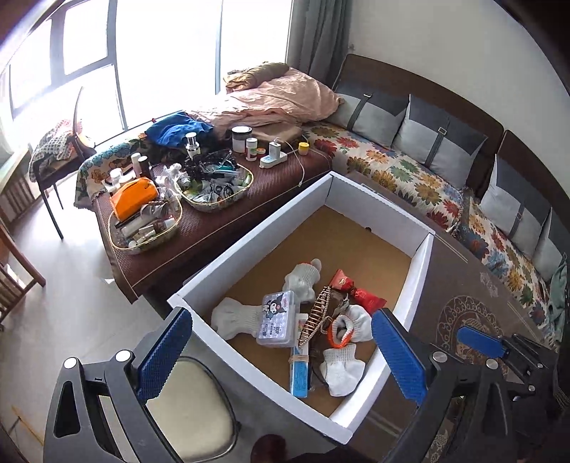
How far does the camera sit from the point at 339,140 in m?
1.135

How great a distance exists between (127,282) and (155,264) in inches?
3.91

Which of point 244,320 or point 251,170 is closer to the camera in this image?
point 244,320

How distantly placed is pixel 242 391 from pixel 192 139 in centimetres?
94.7

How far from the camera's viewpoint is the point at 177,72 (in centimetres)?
191.6

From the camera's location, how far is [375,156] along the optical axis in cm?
105.4

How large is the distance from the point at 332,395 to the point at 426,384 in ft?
0.962

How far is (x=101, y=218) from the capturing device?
614 mm

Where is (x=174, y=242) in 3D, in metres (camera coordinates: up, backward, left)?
(0.014, -0.567, 0.294)

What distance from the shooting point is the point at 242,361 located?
24.7 cm

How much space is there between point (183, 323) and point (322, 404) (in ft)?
1.046

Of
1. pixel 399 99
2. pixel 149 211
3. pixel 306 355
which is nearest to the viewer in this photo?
pixel 306 355

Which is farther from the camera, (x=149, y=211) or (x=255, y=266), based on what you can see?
(x=149, y=211)

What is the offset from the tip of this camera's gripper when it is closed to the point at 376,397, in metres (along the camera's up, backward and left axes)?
(-0.165, -0.092, -0.130)

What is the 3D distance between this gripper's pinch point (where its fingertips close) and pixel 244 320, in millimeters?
237

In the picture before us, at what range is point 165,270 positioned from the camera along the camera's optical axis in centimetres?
54.9

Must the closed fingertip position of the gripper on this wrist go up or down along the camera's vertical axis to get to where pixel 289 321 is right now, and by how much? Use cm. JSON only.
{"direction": "down", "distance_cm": 7.8}

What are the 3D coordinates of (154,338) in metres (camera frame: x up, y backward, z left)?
(-0.039, -0.078, 0.054)

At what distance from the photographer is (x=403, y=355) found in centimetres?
7.5

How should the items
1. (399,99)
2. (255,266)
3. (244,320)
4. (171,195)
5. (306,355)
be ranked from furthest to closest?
1. (399,99)
2. (171,195)
3. (255,266)
4. (244,320)
5. (306,355)

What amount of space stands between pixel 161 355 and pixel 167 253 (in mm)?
540

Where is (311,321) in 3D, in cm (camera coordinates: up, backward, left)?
(-11.9, -33.8, -5.2)

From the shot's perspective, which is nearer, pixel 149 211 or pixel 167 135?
pixel 149 211

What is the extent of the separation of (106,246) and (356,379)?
2.479ft

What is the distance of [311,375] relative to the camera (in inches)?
11.62

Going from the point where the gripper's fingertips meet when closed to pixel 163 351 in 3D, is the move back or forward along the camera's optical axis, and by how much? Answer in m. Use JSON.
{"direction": "back", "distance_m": 0.053}

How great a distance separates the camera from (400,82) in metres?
1.025
